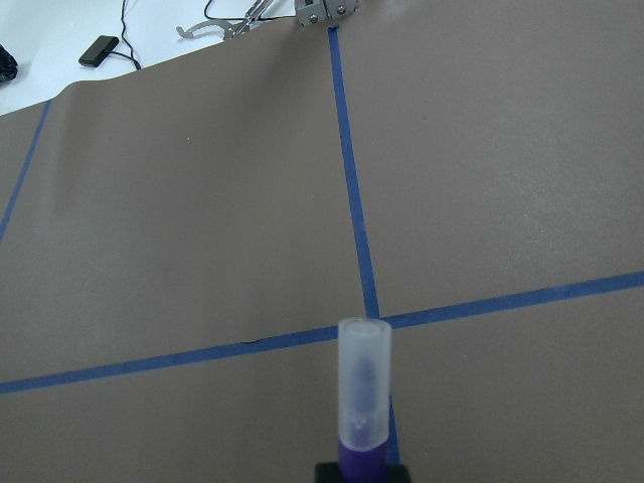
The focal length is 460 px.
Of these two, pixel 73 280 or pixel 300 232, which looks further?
pixel 73 280

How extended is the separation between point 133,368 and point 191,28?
2.125 ft

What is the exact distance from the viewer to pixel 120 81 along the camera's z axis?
23.67 inches

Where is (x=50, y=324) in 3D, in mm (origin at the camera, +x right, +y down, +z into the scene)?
(-247, 77, 422)

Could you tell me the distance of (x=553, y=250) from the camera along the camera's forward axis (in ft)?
1.063

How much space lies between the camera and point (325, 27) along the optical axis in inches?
20.82

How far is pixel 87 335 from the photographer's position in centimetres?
40.4

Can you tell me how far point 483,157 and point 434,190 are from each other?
0.162ft

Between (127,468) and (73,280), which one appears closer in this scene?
(127,468)

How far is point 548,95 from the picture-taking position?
392 mm

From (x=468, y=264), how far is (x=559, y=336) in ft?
0.248

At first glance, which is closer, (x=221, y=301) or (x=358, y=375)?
(x=358, y=375)

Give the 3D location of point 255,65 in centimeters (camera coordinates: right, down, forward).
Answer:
(-7.7, -19.9, 53.2)

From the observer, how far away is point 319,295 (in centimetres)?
35.9

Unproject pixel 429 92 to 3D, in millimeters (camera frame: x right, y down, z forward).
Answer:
(100, -138, 434)

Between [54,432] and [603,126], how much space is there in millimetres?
493

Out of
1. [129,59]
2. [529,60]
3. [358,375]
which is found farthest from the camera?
[129,59]

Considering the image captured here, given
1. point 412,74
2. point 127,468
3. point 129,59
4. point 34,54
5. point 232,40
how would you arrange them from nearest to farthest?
point 127,468 < point 412,74 < point 232,40 < point 129,59 < point 34,54

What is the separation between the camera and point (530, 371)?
0.289 metres

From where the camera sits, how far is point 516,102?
398 mm

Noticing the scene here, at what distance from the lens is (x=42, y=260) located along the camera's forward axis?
469 mm

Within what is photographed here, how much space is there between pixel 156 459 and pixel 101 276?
0.184 metres

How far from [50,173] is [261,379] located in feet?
1.258
